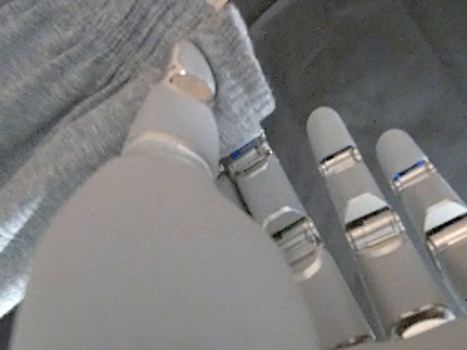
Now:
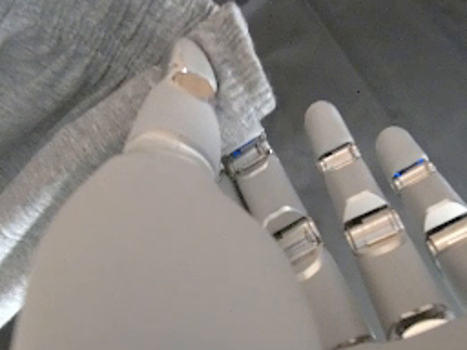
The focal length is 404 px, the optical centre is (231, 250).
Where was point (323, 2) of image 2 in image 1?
out of view
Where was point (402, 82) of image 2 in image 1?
[457, 35]
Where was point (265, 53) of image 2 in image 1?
[336, 9]
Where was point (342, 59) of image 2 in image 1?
[403, 13]
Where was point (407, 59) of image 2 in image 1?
[464, 13]
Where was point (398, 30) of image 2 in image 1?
out of view
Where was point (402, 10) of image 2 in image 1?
out of view
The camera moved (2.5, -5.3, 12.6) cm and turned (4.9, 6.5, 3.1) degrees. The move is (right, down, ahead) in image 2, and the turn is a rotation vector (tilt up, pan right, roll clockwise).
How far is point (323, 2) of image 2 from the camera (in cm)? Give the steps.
Match in image 1: out of view, so can't triangulate
Depth by eye ≈ 51.1 cm
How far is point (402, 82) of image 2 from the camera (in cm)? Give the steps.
Match in image 1: (457, 35)
Lens distortion: small, but non-square pixels can throw off triangulation
Depth by eye ≈ 51.4 cm
